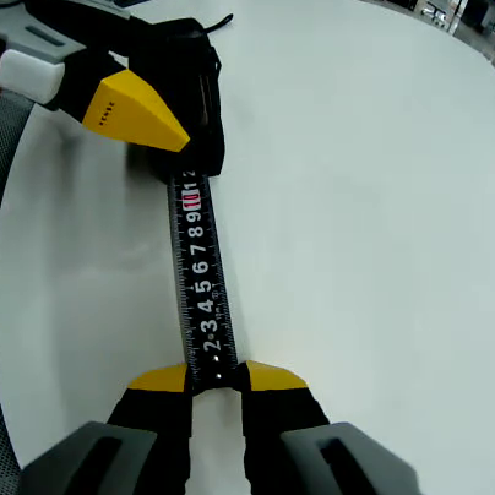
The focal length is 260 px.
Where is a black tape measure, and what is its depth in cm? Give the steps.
Location: (206, 324)
Opposite edges: (177, 284), (223, 276)
Size in pixels = √((223 − 177)² + (284 − 276)²) = 47 px
Actual size ≈ 2.2 cm
Depth = focal length × actual size ÷ size in pixels = 260 × 2.2 ÷ 47 = 12.2 cm
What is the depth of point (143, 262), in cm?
14.8
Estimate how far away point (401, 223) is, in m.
0.147
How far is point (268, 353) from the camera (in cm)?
12.8
